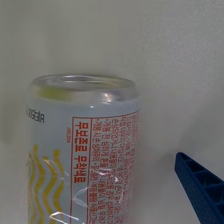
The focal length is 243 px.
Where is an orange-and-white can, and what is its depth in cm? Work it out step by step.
Location: (83, 184)
Edge pixels: (28, 181), (131, 181)
Apparent size = 131 - 28 = 103 px
Physical size ≈ 4.5 cm
Distance from the camera = focal length * physical size / apparent size = 243 * 4.5 / 103 = 10.6 cm
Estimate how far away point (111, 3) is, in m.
0.129
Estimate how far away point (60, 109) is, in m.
0.092
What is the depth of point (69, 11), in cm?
13.2
